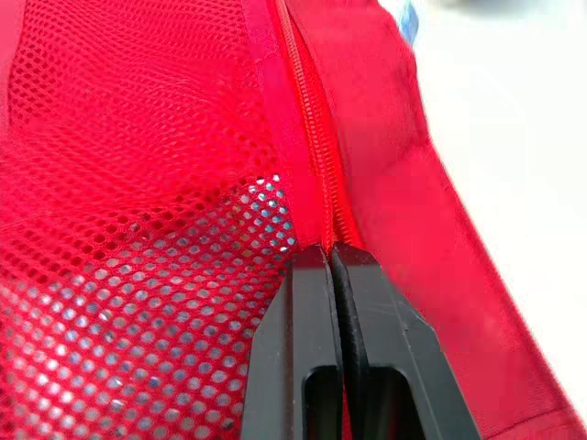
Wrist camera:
Q1. Give me the depth of pixel (366, 80).
Options: 22.5 cm | 39.0 cm | 13.0 cm
A1. 13.0 cm

Q2. For this image, determine the depth of the zipper @ (313, 138).
Options: 10.5 cm | 19.0 cm | 34.5 cm | 5.8 cm
A2. 10.5 cm

Q3. Tell me: pixel (353, 369) or pixel (48, 162), which is nearer the camera?
Options: pixel (353, 369) | pixel (48, 162)
A3. pixel (353, 369)

Q4. Give me the direct distance from pixel (353, 369) to the zipper @ (313, 138).
Options: 10.7 cm | 6.6 cm
A4. 6.6 cm

Q5. Of pixel (45, 332) and pixel (295, 125), which has the smaller depth?
Options: pixel (45, 332) | pixel (295, 125)
A5. pixel (45, 332)

Q6. How far away does pixel (117, 405) sit from the point where this was shot?
Options: 7.9 cm | 4.4 cm
A6. 7.9 cm

Q7. depth of pixel (160, 371)
Options: 8.3 cm | 4.4 cm
A7. 8.3 cm

Q8. Give an estimate of the distance between pixel (117, 405) and pixel (45, 332).
Options: 1.3 cm | 0.7 cm | 0.3 cm | 2.7 cm
A8. 2.7 cm

